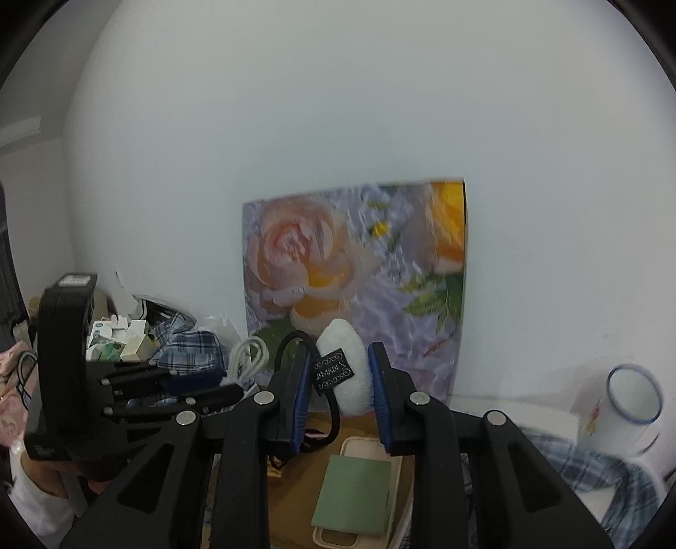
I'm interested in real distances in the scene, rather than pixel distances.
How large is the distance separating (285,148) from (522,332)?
1.274 feet

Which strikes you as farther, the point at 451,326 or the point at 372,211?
the point at 372,211

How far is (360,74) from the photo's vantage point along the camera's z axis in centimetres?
23.6

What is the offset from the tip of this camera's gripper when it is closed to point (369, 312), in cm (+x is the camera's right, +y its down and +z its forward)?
(3.4, -0.3, 15.0)

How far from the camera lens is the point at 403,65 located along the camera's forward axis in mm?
212

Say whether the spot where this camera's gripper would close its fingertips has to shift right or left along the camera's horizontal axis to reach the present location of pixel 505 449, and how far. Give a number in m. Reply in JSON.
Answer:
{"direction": "right", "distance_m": 0.045}

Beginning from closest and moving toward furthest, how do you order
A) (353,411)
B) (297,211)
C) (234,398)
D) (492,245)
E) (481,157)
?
(353,411) < (234,398) < (481,157) < (492,245) < (297,211)

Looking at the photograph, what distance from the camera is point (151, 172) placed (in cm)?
46.0

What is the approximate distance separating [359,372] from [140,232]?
0.742 m

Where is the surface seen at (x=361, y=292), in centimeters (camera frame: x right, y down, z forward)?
(2.6, 1.1, 28.2)

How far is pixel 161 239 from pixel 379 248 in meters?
0.531

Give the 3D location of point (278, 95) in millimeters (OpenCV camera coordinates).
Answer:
(-82, -258, 285)

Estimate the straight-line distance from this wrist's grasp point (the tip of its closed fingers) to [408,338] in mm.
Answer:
153

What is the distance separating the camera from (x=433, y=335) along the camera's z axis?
24.8 cm

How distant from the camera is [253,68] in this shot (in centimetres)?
28.2

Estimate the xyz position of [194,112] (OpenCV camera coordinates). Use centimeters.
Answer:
(-26.6, -31.6, 35.4)

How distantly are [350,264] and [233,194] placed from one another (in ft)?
0.756

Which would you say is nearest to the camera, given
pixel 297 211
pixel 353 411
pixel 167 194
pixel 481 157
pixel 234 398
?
pixel 353 411

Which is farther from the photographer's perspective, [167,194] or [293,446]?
[167,194]

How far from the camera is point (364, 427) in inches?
10.94

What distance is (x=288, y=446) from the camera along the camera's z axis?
6.3 cm

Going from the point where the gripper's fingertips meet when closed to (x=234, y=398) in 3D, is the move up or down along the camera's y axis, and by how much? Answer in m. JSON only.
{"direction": "down", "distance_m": 0.054}

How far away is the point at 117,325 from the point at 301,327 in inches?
18.84

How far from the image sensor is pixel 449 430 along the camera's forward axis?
6.0 cm

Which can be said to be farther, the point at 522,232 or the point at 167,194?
the point at 167,194

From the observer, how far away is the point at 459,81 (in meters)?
0.195

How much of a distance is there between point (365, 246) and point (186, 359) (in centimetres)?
36.2
